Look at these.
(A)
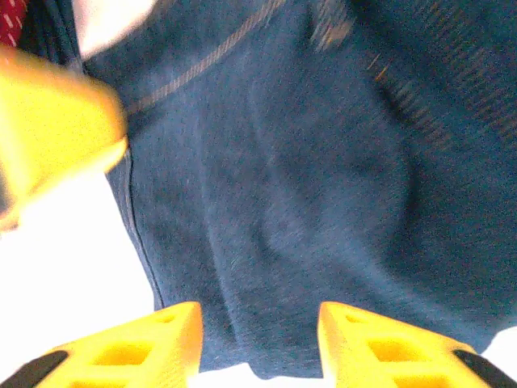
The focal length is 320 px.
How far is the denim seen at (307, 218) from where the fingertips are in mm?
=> The gap is 66 millimetres.
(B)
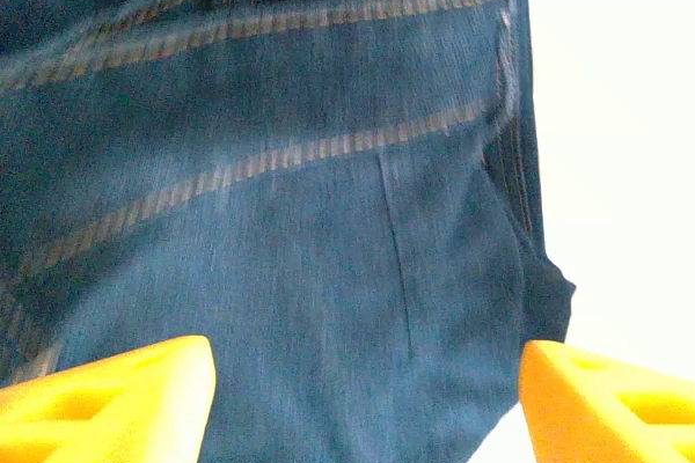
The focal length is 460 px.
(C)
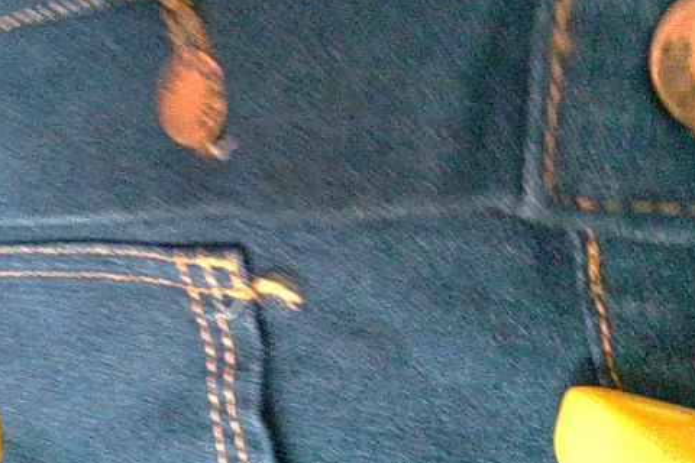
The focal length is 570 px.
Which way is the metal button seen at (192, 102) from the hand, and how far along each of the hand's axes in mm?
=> Should be 16 millimetres left, 43 millimetres up and 36 millimetres forward.
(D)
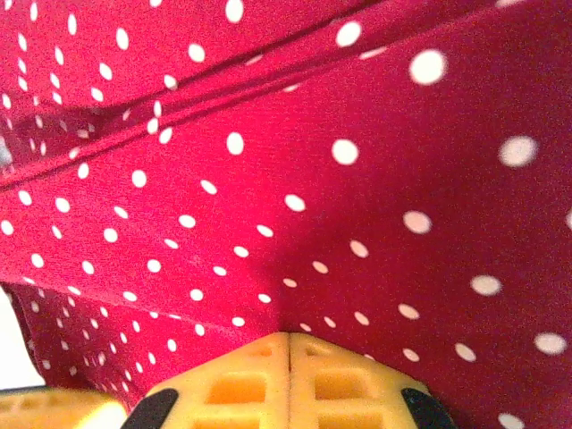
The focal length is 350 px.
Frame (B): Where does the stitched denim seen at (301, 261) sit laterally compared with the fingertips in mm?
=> Should be 24 millimetres left.
